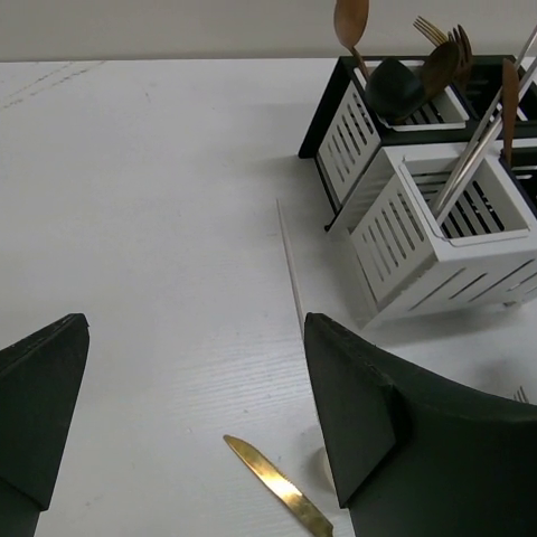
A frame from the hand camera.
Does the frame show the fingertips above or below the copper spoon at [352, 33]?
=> below
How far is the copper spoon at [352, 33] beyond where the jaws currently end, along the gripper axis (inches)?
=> 11.8 inches
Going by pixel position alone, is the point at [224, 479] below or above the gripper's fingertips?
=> below
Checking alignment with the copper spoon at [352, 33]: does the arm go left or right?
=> right
